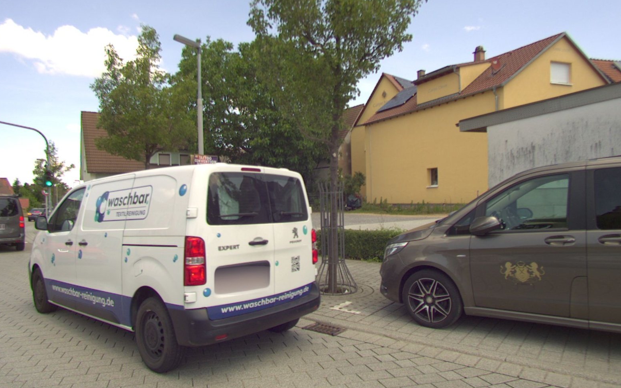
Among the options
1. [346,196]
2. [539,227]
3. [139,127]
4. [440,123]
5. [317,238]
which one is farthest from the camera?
[440,123]

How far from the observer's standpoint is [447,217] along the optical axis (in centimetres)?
486

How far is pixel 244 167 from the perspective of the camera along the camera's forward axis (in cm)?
304

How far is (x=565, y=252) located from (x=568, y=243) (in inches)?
3.7

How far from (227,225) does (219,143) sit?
30396 millimetres

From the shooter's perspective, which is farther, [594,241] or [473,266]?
[473,266]

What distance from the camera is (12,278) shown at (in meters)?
8.45

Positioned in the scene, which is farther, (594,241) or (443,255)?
(443,255)

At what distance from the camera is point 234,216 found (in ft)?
9.60

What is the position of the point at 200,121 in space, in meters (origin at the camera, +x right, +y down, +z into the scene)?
(-2.59, -1.66, 9.26)

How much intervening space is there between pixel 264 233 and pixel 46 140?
22385 mm

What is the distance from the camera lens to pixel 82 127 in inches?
1401

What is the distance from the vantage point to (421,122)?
2691 centimetres

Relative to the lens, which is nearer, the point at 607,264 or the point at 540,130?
the point at 607,264

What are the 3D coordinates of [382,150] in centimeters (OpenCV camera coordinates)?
(530, -314, 3035)

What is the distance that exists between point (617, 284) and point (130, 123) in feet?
33.9

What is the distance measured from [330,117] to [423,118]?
21.0 m

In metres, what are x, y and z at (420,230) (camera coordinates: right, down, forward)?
(1.35, 0.44, 5.01)

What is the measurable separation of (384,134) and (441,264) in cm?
2620

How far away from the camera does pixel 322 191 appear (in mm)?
4228

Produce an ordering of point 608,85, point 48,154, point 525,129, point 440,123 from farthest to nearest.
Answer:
1. point 440,123
2. point 48,154
3. point 525,129
4. point 608,85

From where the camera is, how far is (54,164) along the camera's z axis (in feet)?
75.1

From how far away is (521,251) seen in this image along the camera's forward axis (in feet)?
14.1
